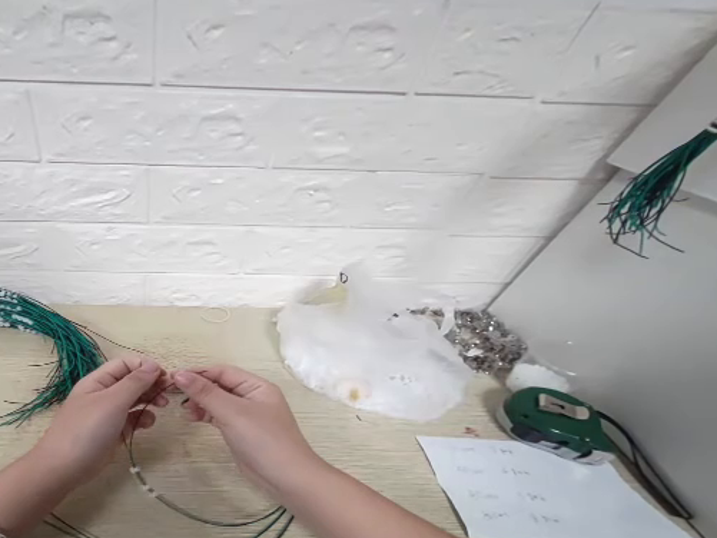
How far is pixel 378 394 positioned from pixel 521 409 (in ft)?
0.37

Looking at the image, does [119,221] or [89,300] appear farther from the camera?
[89,300]

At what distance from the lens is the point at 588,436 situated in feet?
1.46

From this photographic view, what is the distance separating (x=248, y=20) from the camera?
1.144 ft

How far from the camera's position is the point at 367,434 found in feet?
1.32

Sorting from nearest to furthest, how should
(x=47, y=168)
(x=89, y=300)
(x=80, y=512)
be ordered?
(x=80, y=512) < (x=47, y=168) < (x=89, y=300)

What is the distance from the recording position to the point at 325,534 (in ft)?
0.84

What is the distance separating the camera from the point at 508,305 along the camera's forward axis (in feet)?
2.06

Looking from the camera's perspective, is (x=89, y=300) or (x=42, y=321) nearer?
(x=42, y=321)

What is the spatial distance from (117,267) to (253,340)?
17.9 cm

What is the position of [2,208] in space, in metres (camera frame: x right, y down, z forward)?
(-0.313, -0.086, 0.356)

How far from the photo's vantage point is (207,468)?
1.017ft

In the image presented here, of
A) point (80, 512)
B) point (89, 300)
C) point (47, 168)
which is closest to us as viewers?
point (80, 512)

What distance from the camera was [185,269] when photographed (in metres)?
0.48

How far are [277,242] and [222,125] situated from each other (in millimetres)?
159

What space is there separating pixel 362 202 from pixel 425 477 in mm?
322

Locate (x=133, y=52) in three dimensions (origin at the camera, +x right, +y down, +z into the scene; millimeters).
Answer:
(-155, -209, 329)

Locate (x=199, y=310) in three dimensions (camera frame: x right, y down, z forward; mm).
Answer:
(-170, 59, 509)

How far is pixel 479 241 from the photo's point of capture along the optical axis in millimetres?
578

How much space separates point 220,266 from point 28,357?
23.9cm

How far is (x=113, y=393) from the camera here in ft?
0.79

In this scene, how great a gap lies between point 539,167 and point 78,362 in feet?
1.55
